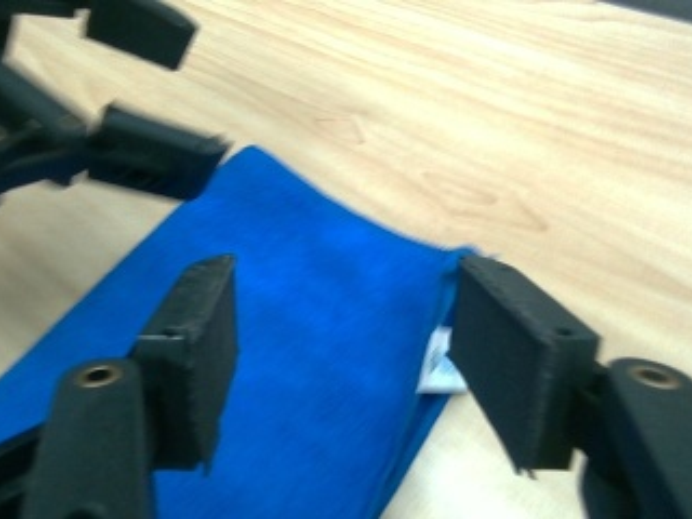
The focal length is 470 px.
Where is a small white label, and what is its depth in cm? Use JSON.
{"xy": [435, 366], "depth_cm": 17.2}
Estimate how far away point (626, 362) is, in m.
0.068
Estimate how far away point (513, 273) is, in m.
0.091
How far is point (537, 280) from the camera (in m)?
0.197
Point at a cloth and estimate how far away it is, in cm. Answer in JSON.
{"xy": [314, 314], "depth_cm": 19.6}
